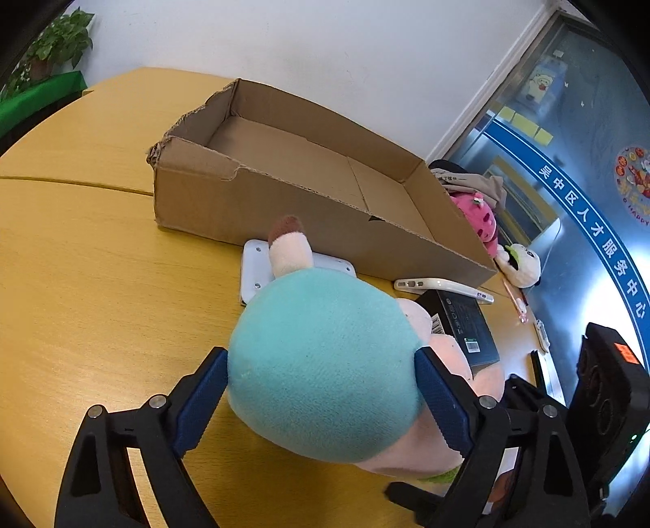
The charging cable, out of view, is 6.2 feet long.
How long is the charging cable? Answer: 6.2 feet
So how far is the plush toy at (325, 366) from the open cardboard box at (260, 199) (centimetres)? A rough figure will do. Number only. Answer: 13
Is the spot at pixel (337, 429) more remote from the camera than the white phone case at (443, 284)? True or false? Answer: false
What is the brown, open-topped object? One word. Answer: Box
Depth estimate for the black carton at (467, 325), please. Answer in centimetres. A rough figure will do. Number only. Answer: 24
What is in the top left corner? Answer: It is a green leafy plant.
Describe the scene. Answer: A robot gripper with dark jaws is positioned around a soft turquoise and pink plush toy on a yellow wooden table. An open cardboard box, a small black box and some white items sit nearby. A white wall, a plant and a glass panel with a blue lettered band are in the background.
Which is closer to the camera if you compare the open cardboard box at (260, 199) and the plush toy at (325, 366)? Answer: plush toy
